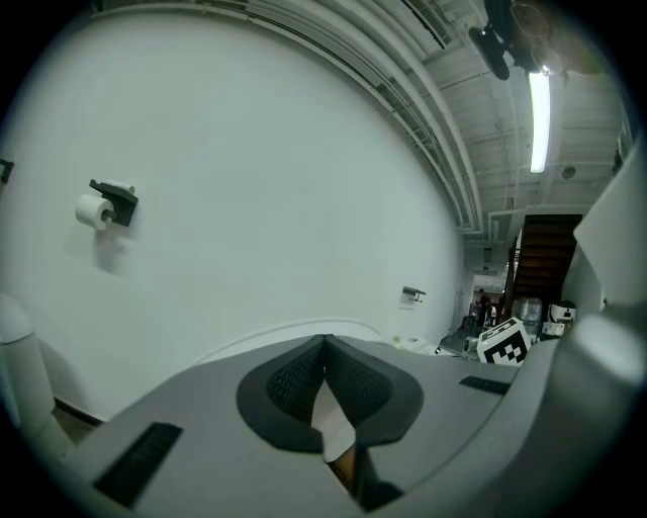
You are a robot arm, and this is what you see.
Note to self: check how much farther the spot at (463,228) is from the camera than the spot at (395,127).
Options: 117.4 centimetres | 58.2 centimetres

117.4 centimetres

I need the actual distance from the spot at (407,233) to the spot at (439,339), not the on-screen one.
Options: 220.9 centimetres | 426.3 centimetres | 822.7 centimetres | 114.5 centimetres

220.9 centimetres

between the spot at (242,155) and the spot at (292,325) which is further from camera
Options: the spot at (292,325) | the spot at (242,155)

the spot at (292,325)

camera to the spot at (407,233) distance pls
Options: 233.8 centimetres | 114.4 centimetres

114.4 centimetres

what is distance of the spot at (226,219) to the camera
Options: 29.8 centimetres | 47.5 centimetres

47.5 centimetres

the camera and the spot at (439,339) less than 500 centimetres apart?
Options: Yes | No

Yes

